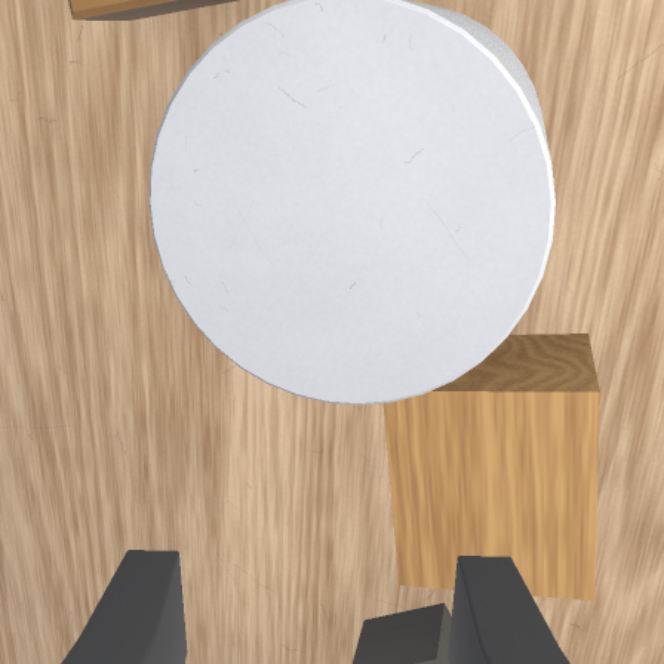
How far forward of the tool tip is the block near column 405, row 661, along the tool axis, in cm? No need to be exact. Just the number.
7

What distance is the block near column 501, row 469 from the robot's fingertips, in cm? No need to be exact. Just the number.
7

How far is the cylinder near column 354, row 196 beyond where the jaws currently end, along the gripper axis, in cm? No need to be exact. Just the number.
2

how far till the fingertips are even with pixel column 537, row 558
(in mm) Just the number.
50

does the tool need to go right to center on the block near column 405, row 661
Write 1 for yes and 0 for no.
1

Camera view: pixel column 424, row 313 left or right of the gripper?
right

